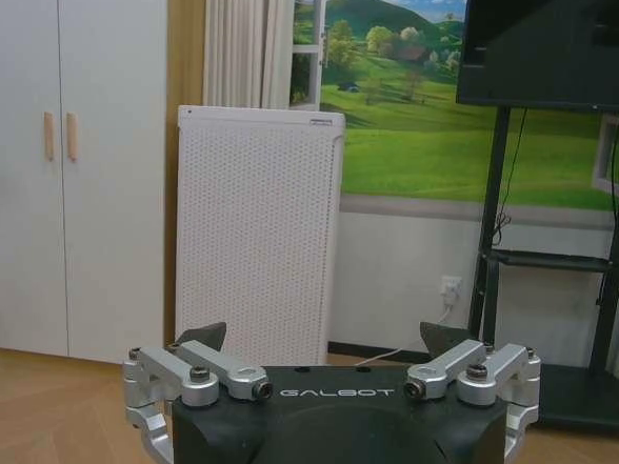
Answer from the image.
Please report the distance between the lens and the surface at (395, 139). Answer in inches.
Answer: about 72.0in
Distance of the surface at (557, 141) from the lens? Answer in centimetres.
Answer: about 174.5cm
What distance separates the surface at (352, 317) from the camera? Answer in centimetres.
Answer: about 197.8cm
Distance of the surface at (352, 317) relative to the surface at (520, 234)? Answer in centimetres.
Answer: about 83.8cm
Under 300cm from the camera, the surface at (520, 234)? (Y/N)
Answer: Y
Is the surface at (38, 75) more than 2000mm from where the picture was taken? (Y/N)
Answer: N
